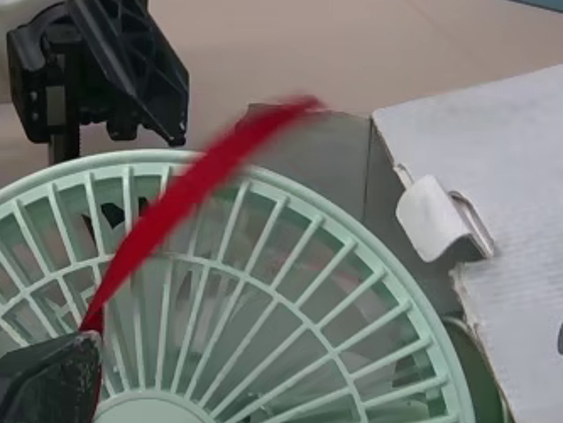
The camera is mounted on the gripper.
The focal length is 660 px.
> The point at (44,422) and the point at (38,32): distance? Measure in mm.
roughly 219 mm
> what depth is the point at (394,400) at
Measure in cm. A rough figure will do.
roughly 13 cm
